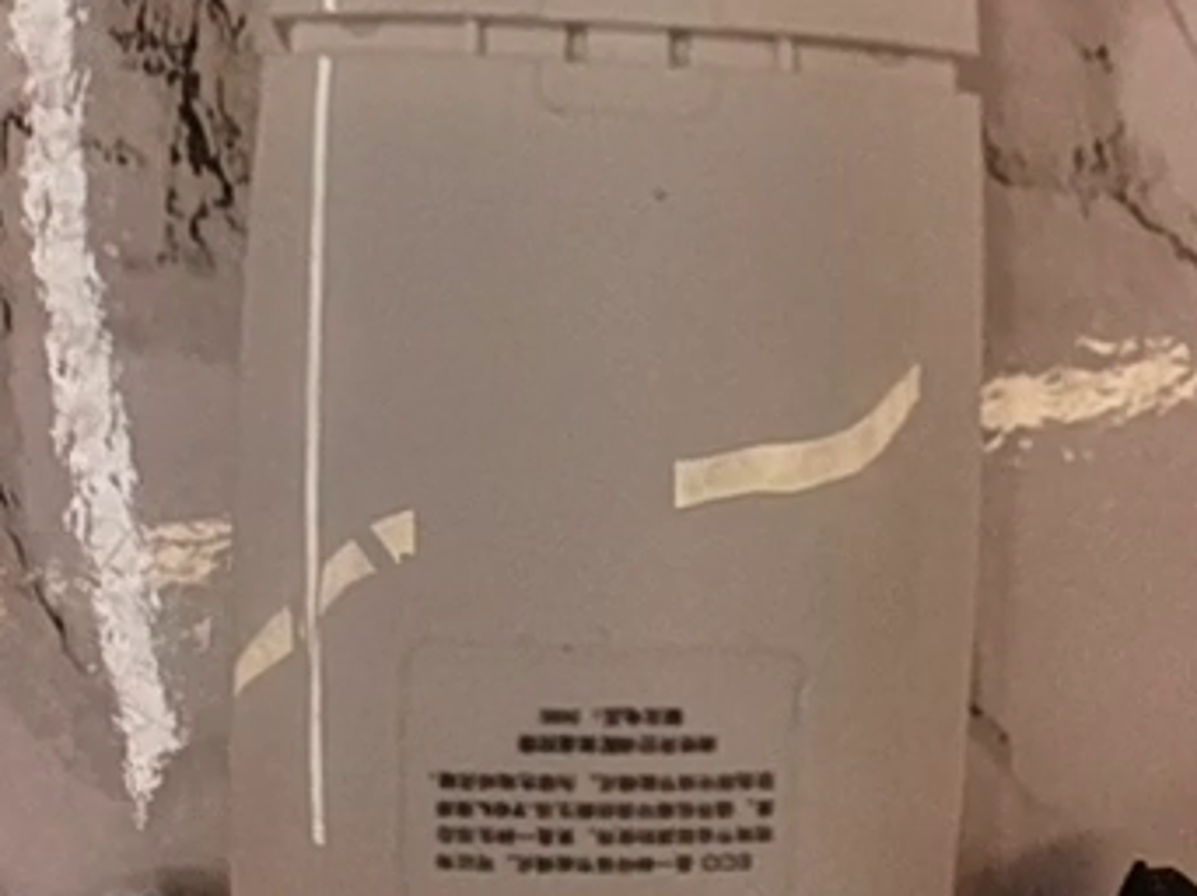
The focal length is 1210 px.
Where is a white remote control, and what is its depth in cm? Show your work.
Pixel: (614, 474)
Edge pixels: (239, 430), (978, 430)
Apparent size = 978 - 239 = 739 px
Physical size: about 5.7 cm
Distance = focal length * physical size / apparent size = 1210 * 5.7 / 739 = 9.3 cm
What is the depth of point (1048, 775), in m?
0.102
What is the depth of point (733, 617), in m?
0.089
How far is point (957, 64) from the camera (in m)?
0.096
